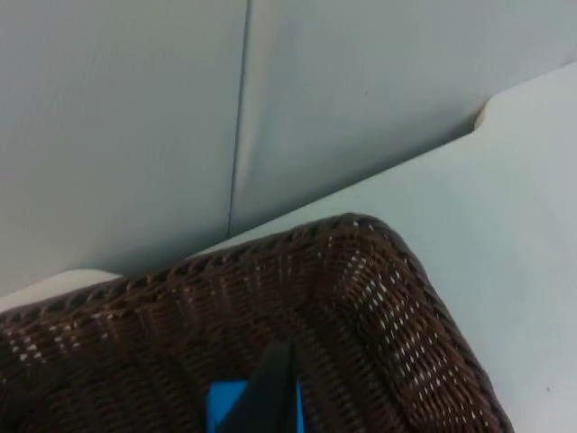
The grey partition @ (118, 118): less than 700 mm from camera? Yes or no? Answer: yes
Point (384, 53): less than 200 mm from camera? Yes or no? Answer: no
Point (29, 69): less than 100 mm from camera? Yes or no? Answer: no
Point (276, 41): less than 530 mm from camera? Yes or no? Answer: yes
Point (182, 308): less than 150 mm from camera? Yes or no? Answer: no
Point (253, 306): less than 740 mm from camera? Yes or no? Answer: yes
